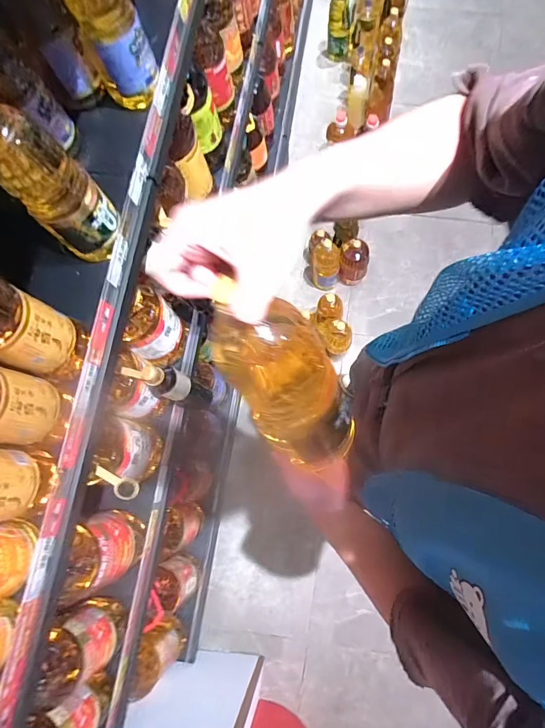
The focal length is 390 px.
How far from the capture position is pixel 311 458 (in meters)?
0.462

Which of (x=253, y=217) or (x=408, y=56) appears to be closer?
(x=253, y=217)

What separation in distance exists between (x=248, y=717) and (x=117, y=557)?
86.5cm

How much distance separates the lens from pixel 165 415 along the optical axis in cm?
104.2

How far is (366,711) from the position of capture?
126.6 cm

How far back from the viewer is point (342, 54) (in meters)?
1.930

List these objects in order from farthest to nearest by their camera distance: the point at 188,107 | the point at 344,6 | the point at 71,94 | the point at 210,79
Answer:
the point at 344,6 → the point at 210,79 → the point at 188,107 → the point at 71,94

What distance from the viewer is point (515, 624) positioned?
21.1 cm

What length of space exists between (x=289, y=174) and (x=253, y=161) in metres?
1.369

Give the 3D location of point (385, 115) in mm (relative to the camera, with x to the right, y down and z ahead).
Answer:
(519, -1090, 1748)

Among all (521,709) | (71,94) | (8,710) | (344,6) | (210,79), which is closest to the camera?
(521,709)

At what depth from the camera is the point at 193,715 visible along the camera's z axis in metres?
1.108

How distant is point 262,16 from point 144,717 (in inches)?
86.86

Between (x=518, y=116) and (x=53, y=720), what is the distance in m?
1.119

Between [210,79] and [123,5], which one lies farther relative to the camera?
[210,79]

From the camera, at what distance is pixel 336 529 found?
19.08 inches

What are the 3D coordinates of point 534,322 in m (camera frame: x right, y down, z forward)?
(0.170, -0.026, 0.235)

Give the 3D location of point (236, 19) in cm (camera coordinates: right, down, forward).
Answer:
(-9.5, -103.7, 126.6)

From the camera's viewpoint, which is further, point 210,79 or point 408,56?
point 408,56

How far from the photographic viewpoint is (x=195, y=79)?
3.481 feet

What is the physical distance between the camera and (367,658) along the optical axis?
1.286 metres

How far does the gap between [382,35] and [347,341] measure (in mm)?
1354

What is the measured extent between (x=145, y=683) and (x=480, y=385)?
1.284m
